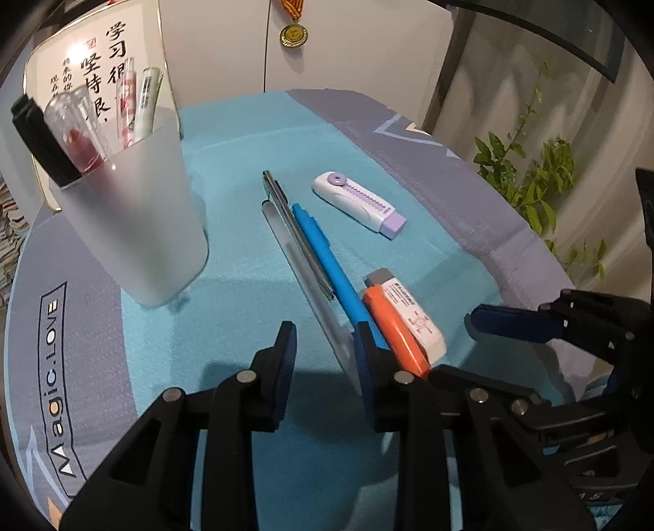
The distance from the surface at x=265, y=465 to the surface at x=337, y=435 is 3.8 centimetres.
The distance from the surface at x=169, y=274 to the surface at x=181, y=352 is 4.3 centimetres.
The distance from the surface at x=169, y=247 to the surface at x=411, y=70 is 78.6 centimetres.
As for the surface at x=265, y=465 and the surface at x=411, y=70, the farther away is the surface at x=411, y=70.
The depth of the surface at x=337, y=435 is 10.1 centimetres.
